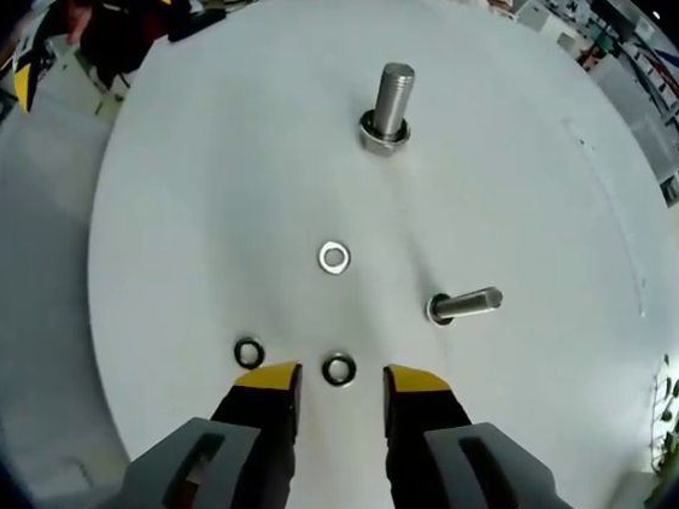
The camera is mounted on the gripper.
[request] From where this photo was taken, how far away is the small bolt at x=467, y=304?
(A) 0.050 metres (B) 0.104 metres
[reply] (B) 0.104 metres
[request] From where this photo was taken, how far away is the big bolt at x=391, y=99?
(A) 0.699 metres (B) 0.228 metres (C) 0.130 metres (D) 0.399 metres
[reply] (C) 0.130 metres
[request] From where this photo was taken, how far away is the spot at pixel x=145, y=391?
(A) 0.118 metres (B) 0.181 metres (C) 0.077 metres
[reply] (A) 0.118 metres
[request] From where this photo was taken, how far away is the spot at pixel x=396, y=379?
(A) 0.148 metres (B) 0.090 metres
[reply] (B) 0.090 metres
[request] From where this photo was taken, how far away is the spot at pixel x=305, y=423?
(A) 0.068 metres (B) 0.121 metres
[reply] (B) 0.121 metres
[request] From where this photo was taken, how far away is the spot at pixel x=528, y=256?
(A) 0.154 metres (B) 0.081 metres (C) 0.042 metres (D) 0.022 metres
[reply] (A) 0.154 metres
